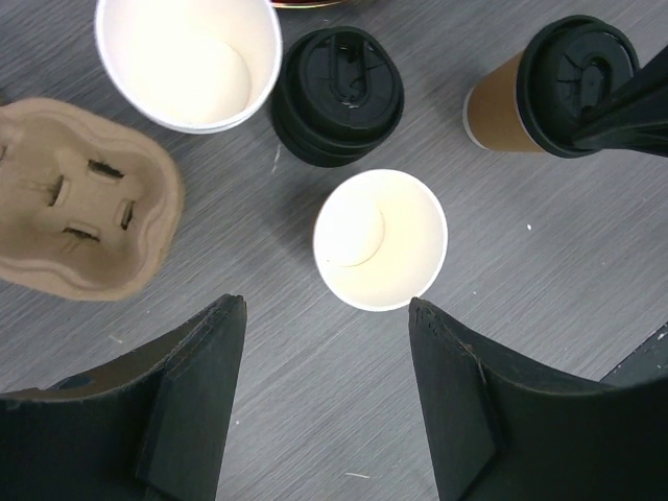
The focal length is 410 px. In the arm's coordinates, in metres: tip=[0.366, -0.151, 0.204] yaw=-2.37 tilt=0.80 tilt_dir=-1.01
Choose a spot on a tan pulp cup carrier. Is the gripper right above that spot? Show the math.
Tan pulp cup carrier: at (91, 192)
Where the gripper would land: (279, 251)
Offset right in the image ≈ -0.125 m
Offset up in the image ≈ 0.045 m
Image right, in the arm's axes = (cos(yaw), sin(yaw)) = (cos(-2.37), sin(-2.37)) = (-0.717, -0.697)
Image up, in the arm's axes = (-sin(yaw), cos(yaw)) = (0.697, -0.717)
Move = offset right * image right + offset up * image up = -0.125 * (-0.717, -0.697) + 0.045 * (0.697, -0.717) = (0.121, 0.055) m
Goal = tip + move = (0.366, -0.151) + (0.121, 0.055) = (0.487, -0.096) m
Distance to move = sqrt(0.121^2 + 0.055^2) = 0.133 m
Lined up (within 0.02 m)? 0.133 >= 0.02, so no
